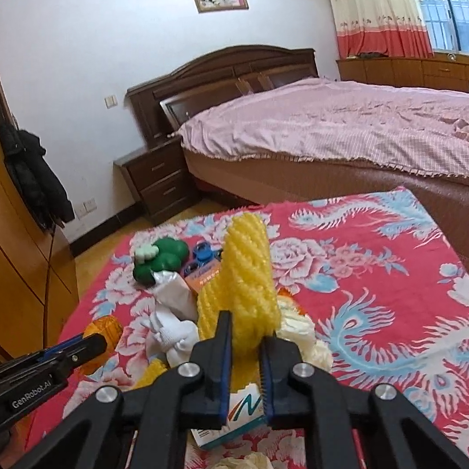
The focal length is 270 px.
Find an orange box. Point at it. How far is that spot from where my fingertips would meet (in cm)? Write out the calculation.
Where the fingertips would meet: pixel (245, 325), depth ~ 12.9 cm
Orange box: pixel (203, 271), depth ~ 29.9 cm
Forward = object depth - fingertip depth = 29.9 - 12.9 = 17.0 cm
Right of the fingertips ~ -4.5 cm
Down from the fingertips ~ -1.3 cm
Distance = sqrt(forward**2 + right**2 + down**2) = sqrt(17.0**2 + (-4.5)**2 + (-1.3)**2) = 17.6 cm
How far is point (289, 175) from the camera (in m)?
1.035
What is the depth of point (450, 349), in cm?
18.0
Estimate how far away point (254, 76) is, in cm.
209.1
